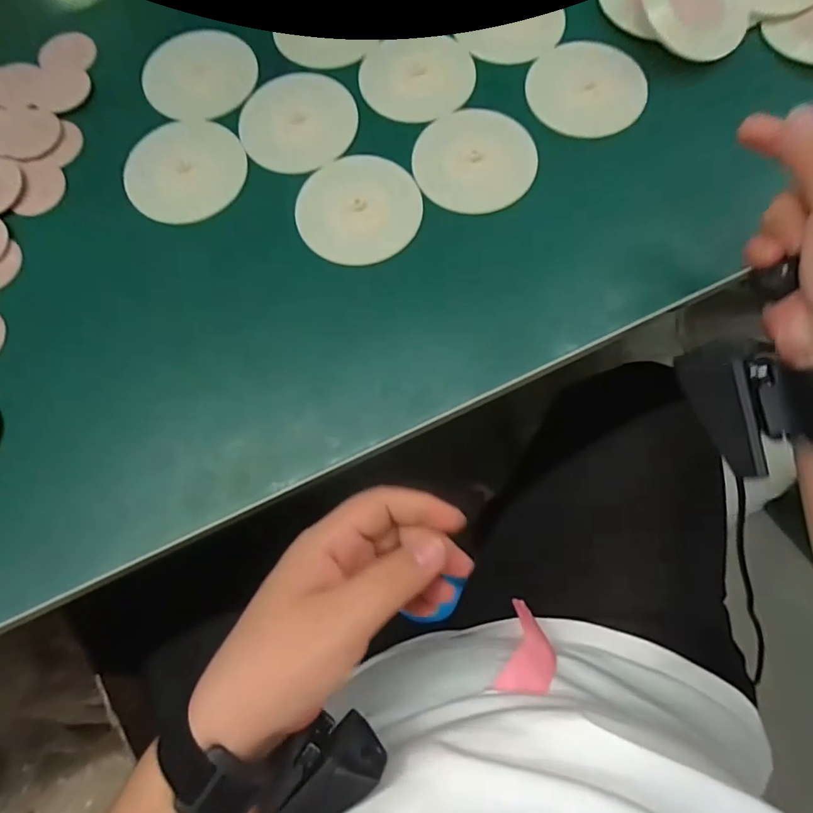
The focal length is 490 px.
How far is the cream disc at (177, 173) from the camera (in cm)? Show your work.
Endpoints: (123, 173), (247, 173)
Physical size ≈ 8.9 cm
Size in the image = 247 - 123 = 124 px
Distance = focal length × physical size / size in the image = 490 × 8.9 / 124 = 35.2 cm
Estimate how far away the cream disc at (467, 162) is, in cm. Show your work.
Endpoints: (411, 161), (538, 161)
Physical size ≈ 9.1 cm
Size in the image = 538 - 411 = 127 px
Distance = focal length × physical size / size in the image = 490 × 9.1 / 127 = 35.1 cm
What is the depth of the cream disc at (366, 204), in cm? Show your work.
Endpoints: (294, 210), (423, 210)
Physical size ≈ 9.0 cm
Size in the image = 423 - 294 = 129 px
Distance = focal length × physical size / size in the image = 490 × 9.0 / 129 = 34.2 cm
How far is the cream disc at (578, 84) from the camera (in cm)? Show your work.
Endpoints: (524, 89), (648, 89)
Physical size ≈ 9.2 cm
Size in the image = 648 - 524 = 124 px
Distance = focal length × physical size / size in the image = 490 × 9.2 / 124 = 36.4 cm
